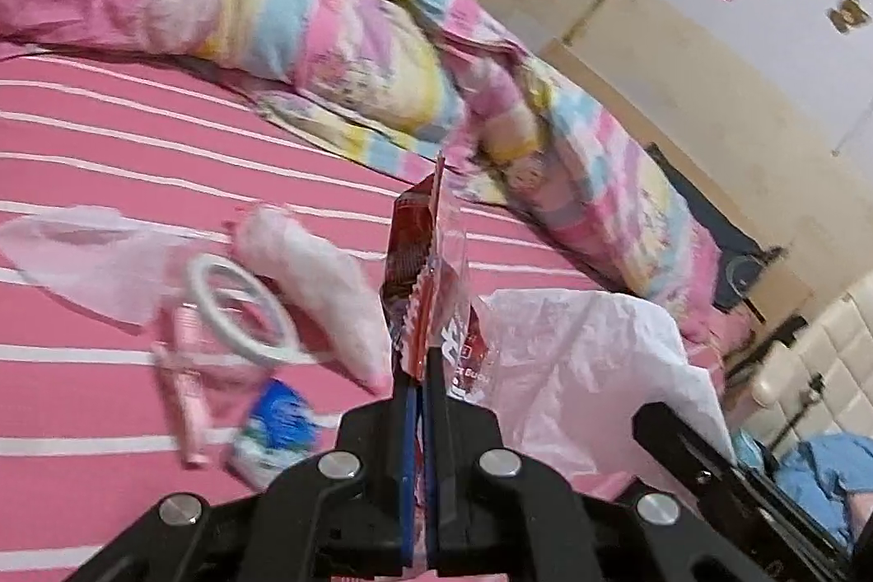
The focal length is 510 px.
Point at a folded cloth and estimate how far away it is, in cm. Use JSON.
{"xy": [323, 295], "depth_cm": 41.7}
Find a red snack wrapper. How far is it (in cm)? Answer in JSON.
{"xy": [434, 291], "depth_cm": 12.7}
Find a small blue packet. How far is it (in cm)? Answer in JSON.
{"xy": [277, 423], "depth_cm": 31.8}
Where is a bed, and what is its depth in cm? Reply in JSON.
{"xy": [10, 344], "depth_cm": 24.5}
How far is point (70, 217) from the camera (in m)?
0.335
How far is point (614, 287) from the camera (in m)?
1.108
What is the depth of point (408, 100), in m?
0.797
